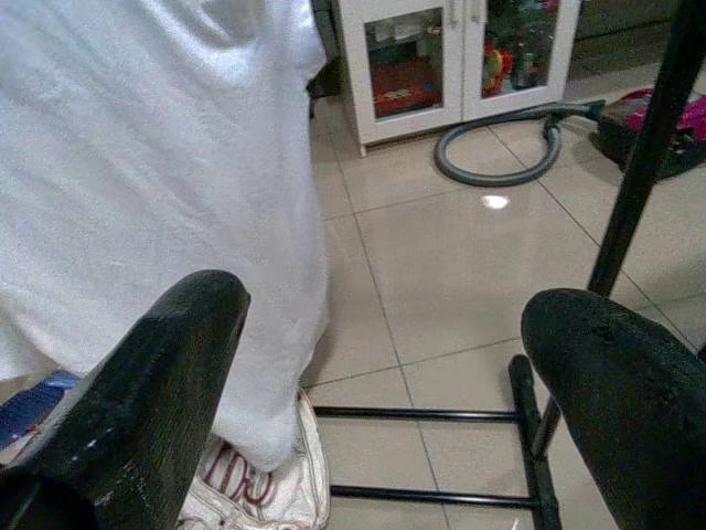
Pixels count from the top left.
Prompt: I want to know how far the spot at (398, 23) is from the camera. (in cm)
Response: Around 126.2 centimetres

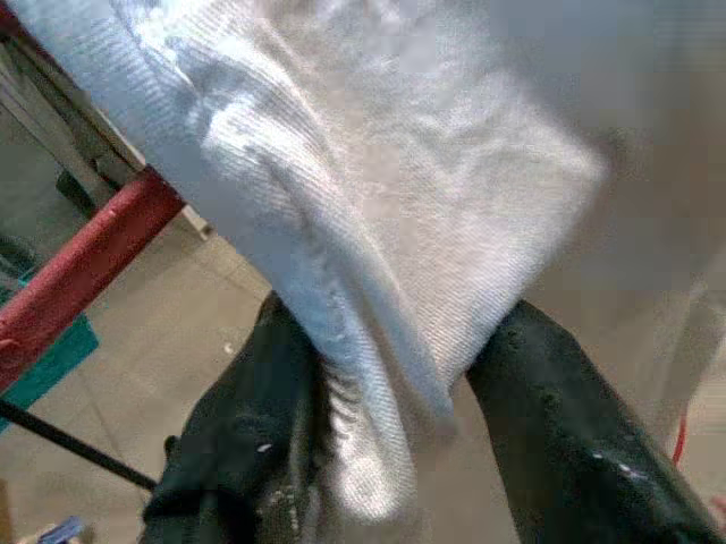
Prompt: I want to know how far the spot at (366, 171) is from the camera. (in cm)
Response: Around 7.8 centimetres

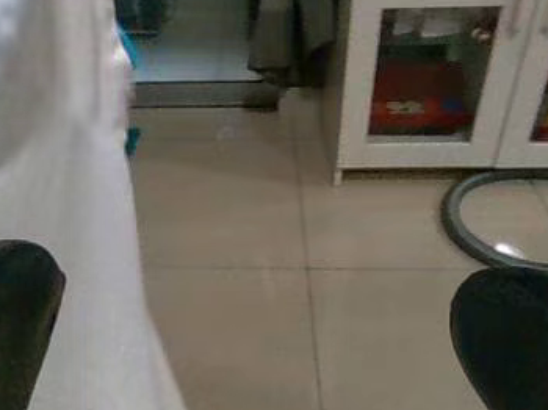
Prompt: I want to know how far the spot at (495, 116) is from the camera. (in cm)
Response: Around 130.8 centimetres

